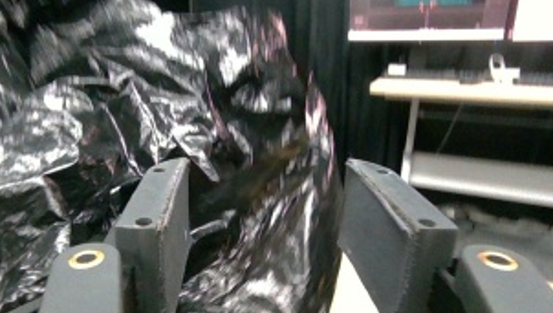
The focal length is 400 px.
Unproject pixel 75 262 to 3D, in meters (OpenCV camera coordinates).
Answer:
(-0.033, 0.018, 0.062)

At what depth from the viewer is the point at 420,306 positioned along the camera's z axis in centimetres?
8.0

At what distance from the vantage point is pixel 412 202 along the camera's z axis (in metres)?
0.086

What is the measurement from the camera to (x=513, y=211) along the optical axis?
2013 mm

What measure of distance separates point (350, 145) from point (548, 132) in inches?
32.36

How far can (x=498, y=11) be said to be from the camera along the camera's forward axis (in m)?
1.605

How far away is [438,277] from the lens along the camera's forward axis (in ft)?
0.250

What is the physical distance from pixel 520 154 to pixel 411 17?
2.452 feet

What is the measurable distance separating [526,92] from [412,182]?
60.4 centimetres

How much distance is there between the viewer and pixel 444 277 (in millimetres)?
75

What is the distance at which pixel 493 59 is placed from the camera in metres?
1.615

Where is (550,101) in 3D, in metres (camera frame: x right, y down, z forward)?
(0.830, -0.168, 1.315)

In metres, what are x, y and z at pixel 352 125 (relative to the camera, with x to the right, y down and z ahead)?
(0.384, -0.160, 2.121)

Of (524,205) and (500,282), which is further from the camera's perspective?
(524,205)

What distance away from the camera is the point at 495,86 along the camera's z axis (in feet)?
4.881

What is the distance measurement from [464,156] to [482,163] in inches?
4.16

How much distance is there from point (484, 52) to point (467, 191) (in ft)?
1.931

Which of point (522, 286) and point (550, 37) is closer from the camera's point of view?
point (522, 286)

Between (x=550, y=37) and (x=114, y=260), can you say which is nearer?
(x=114, y=260)

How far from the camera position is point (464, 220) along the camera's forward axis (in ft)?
6.635

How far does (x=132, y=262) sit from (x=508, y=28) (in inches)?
72.87
